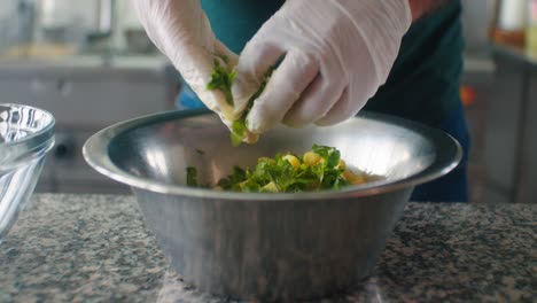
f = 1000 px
Give an estimate of the overall length of the metal bowl rim. Give it in centimeters. No need to be exact.
Around 29 cm
